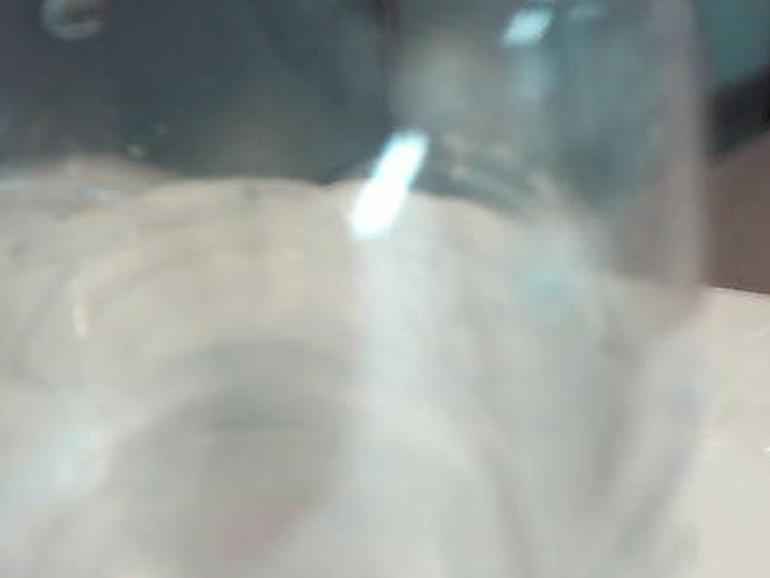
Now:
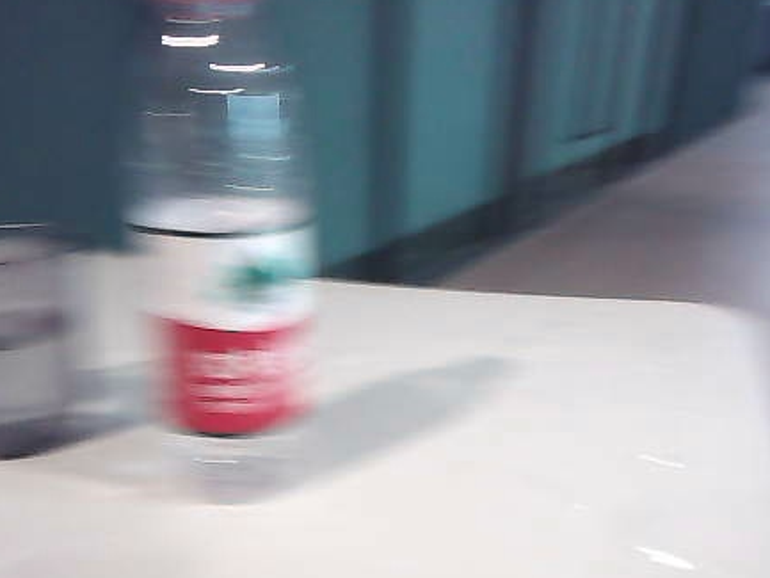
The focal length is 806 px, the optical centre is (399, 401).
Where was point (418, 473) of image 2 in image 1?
out of view
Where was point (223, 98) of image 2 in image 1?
out of view
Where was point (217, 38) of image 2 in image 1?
out of view
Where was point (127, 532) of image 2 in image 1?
out of view
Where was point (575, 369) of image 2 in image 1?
out of view
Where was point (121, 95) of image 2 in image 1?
out of view
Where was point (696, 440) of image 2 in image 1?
out of view
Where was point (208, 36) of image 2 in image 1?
out of view
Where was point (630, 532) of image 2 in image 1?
out of view
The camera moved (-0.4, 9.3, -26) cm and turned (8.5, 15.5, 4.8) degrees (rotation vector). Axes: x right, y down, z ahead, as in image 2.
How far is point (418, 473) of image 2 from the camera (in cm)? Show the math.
In image 1: out of view, so can't triangulate
Depth ≈ 40.0 cm
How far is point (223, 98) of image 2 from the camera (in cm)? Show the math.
In image 1: out of view, so can't triangulate
Depth ≈ 30.6 cm
